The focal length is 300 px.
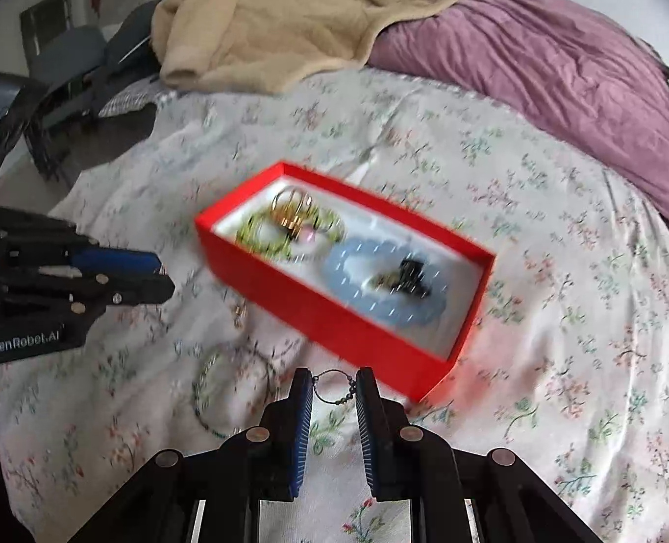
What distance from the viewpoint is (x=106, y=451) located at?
12.9cm

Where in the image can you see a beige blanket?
[275, 20]

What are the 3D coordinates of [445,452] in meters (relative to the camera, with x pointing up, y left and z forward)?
(-0.045, -0.028, 0.062)

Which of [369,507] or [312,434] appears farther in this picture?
[312,434]

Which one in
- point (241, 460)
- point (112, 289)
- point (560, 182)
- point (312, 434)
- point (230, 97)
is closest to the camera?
point (241, 460)

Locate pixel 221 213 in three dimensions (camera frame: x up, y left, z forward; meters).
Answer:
(0.043, 0.080, 0.203)

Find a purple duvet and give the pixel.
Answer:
(555, 79)

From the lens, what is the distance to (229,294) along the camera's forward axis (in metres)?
0.22

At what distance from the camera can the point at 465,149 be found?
1.052ft

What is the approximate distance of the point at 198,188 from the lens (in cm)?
29.8

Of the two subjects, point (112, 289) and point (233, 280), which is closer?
point (112, 289)

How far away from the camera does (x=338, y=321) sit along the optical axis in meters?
0.16

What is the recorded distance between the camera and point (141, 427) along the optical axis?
0.15 m

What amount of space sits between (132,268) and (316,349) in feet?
0.42

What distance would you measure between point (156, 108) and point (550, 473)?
3.085ft

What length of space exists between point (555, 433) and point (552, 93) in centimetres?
58.0

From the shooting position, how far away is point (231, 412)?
162 mm

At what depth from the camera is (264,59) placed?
1.706 ft

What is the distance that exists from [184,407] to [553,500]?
19.5 centimetres
